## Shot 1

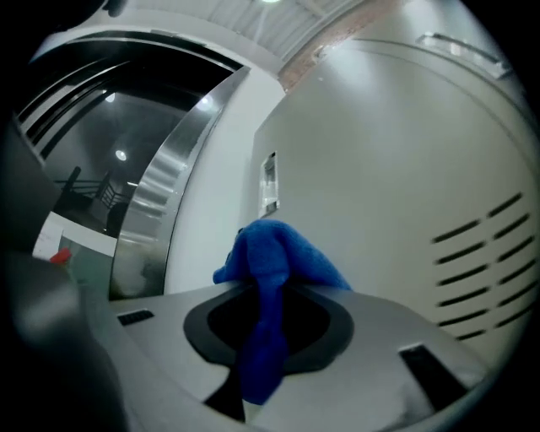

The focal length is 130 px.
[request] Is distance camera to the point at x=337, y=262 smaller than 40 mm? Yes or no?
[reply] no
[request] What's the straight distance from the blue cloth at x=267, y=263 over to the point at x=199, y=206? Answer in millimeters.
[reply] 164
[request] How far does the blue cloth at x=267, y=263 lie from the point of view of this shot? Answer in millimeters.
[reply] 88
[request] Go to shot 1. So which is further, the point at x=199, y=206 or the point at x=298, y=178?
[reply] point at x=199, y=206
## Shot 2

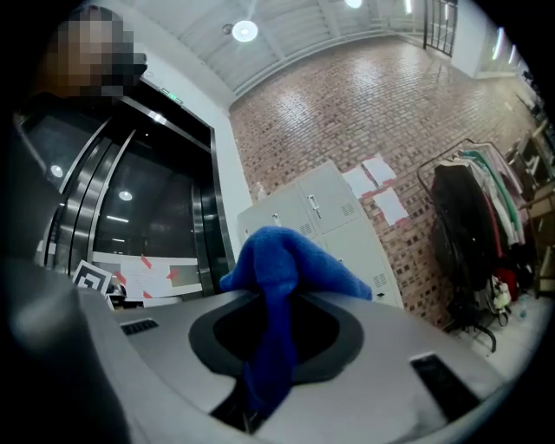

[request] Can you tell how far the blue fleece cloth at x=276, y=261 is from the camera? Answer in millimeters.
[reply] 87
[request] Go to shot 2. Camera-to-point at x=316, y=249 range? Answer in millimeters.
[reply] 94
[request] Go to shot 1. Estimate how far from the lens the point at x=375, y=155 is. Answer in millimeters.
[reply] 73
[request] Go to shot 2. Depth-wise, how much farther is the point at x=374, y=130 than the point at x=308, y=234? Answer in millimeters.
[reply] 267
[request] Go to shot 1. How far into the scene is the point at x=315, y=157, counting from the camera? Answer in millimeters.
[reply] 121
